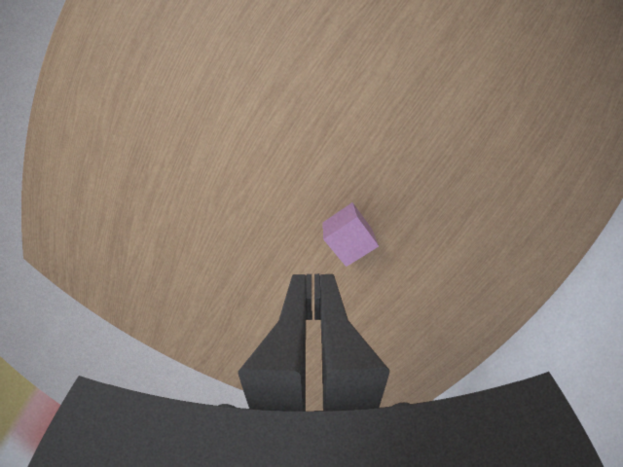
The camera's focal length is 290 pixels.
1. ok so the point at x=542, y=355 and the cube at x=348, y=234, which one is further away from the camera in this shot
the point at x=542, y=355
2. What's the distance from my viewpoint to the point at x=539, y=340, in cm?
43.2 cm
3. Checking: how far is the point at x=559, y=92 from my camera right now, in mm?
189 mm
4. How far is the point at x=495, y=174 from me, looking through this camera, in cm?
23.2 cm
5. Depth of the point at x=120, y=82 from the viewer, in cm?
19.8 cm
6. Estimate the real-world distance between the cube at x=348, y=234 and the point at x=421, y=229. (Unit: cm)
8.0 cm
